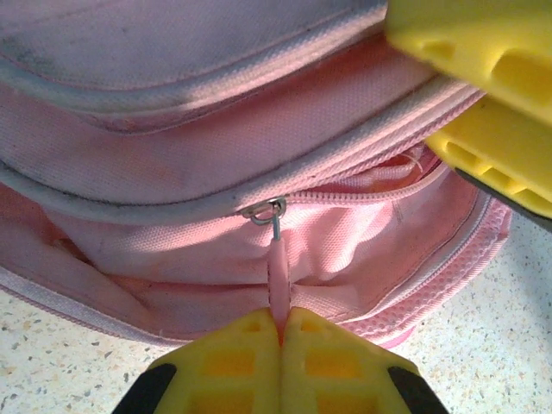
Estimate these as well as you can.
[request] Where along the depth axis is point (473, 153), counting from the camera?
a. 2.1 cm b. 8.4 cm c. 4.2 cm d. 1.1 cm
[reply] b
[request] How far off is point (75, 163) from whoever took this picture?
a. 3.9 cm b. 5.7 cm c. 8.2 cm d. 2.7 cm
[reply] c
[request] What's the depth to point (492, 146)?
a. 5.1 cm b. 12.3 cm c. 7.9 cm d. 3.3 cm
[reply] c
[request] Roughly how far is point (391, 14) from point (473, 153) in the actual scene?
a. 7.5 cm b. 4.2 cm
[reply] b
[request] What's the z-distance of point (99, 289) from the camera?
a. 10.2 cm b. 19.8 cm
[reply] a
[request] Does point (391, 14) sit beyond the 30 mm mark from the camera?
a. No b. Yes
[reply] b
